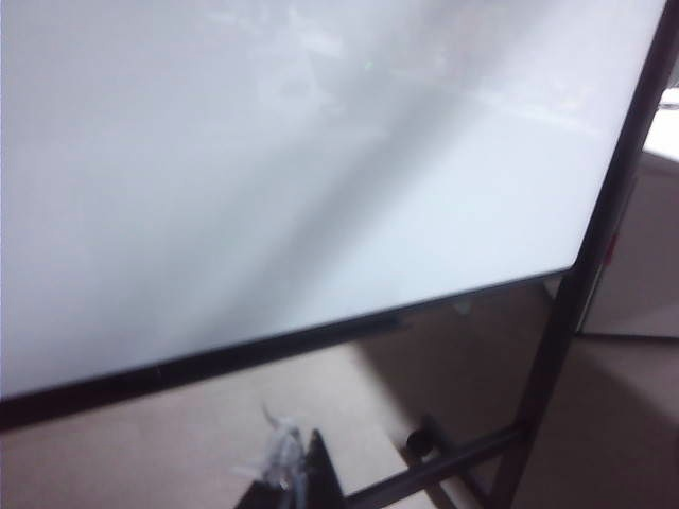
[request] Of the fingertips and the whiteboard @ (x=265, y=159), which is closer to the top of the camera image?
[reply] The whiteboard @ (x=265, y=159) is nearer the top of the camera image than the fingertips.
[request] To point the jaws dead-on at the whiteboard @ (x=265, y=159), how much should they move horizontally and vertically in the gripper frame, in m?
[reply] Move the gripper 0.066 m left and 0.050 m down.
